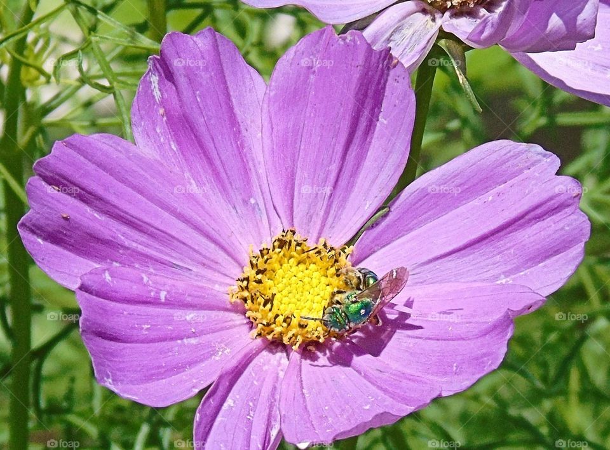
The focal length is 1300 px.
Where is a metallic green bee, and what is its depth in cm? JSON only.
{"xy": [362, 300], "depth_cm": 16.0}
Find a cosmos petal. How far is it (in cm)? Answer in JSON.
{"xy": [401, 361], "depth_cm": 16.1}
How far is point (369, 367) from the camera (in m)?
0.162
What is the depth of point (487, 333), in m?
0.152
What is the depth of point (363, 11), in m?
0.161
